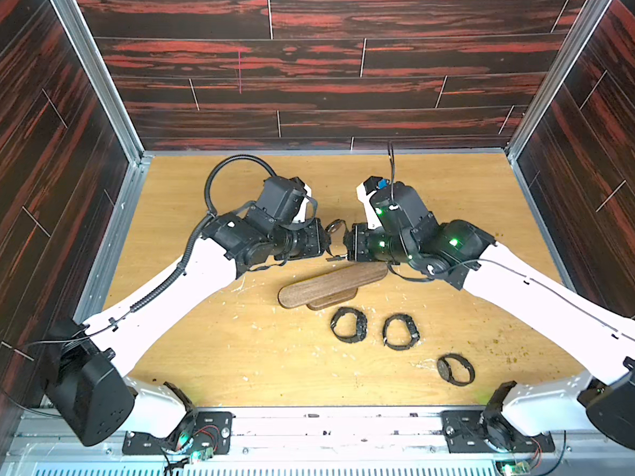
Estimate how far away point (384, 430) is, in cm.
76.9
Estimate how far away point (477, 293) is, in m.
0.506
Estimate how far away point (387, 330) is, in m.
0.878
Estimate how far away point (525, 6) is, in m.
0.891
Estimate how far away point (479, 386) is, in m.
0.814
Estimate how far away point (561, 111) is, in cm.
104.6
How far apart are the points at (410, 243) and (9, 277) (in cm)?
73.9
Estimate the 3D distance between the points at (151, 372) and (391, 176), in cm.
64.6
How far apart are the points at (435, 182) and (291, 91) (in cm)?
49.4
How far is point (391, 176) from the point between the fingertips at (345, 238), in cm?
16.4
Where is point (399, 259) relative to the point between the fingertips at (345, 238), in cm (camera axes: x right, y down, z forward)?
6.5, 1.2, -16.2
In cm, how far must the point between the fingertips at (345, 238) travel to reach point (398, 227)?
20.7
